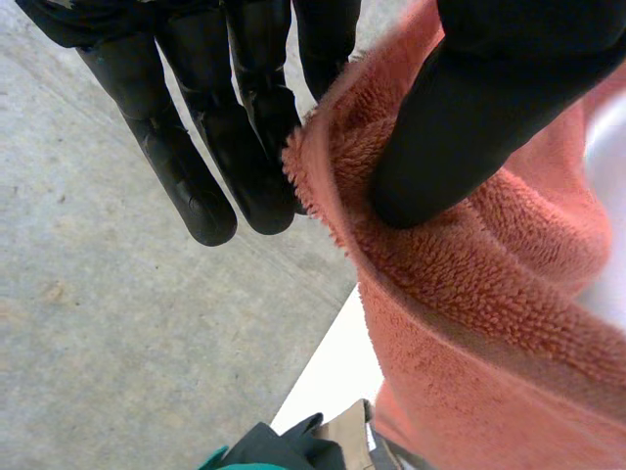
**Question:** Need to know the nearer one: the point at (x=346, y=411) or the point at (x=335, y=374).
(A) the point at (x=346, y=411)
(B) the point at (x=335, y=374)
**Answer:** A

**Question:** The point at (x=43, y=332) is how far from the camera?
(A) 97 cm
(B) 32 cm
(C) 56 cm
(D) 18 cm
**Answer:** C

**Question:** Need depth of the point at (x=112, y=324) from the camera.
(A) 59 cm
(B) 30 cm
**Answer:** A

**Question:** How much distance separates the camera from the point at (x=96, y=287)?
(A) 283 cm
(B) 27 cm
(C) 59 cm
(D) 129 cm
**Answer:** C

